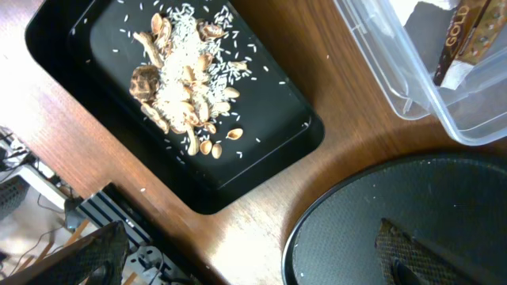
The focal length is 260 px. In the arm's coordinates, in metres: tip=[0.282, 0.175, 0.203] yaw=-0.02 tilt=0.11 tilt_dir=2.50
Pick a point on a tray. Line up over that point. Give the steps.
Tray: at (71, 44)
Spot straight below the gripper: (271, 102)
Error right in the image ≈ -0.225 m
Error up in the image ≈ 0.059 m
Image right, in the arm's axes = (cos(yaw), sin(yaw)) = (cos(-0.02), sin(-0.02)) = (1.000, -0.020)
Image up, in the arm's axes = (-sin(yaw), cos(yaw)) = (0.020, 1.000)
Move = error right × image right + error up × image up = -0.225 × (1.000, -0.020) + 0.059 × (0.020, 1.000) = (-0.224, 0.064) m
Target = tip + move = (0.282, 0.175) + (-0.224, 0.064) = (0.058, 0.239) m
Length of the move = √((-0.224)² + 0.064²) = 0.233 m
Lined up already (within 0.02 m)? 0.233 ≥ 0.02, so no
